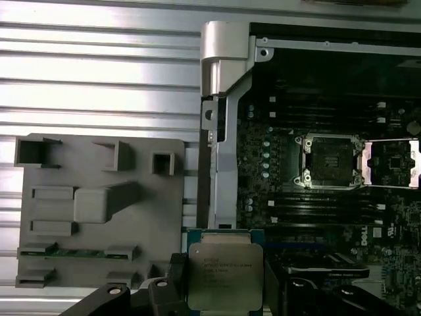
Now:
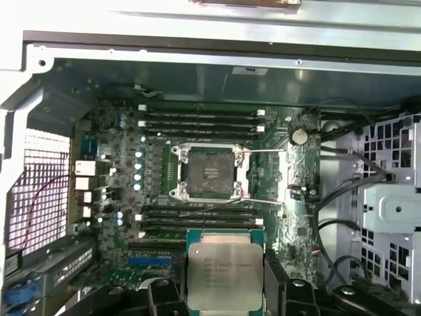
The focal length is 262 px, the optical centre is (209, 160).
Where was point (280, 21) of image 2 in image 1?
[386, 19]
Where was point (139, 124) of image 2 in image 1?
[270, 115]
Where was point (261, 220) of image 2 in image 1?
[383, 205]
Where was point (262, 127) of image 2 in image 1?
[384, 118]
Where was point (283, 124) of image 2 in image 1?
[396, 116]
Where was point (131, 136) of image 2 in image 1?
[257, 127]
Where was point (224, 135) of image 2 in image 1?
[342, 127]
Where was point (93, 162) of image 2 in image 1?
hidden
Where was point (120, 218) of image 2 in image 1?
[250, 205]
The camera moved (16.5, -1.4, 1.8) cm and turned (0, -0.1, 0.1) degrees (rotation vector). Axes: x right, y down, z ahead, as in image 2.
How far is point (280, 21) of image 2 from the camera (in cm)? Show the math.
Match in image 1: (386, 19)
Lens distortion: small
Corrected for the turn = (386, 19) rotated by (0, 0.1, -0.1) degrees = (386, 19)
Parallax in x = 386 − 280 = 106 px
Pixels from centre = 386 − 209 = 177 px
Depth = (focal length × move right − pixels from centre × move ahead) ÷ parallax = (262 × 16.5 − 177 × 1.8) ÷ 106 = (4323 − 318.6) ÷ 106 = 4004.4 ÷ 106 = 37.8 cm
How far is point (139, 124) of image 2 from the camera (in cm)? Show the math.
Match in image 1: (270, 115)
Lens distortion: small
Corrected for the turn = (270, 115) rotated by (0, 0.1, -0.1) degrees = (270, 115)
Parallax in x = 270 − 139 = 131 px
Pixels from centre = 270 − 209 = 61 px
Depth = (focal length × move right − pixels from centre × move ahead) ÷ parallax = (262 × 16.5 − 61 × 1.8) ÷ 131 = (4323 − 109.8) ÷ 131 = 4213.2 ÷ 131 = 32.2 cm
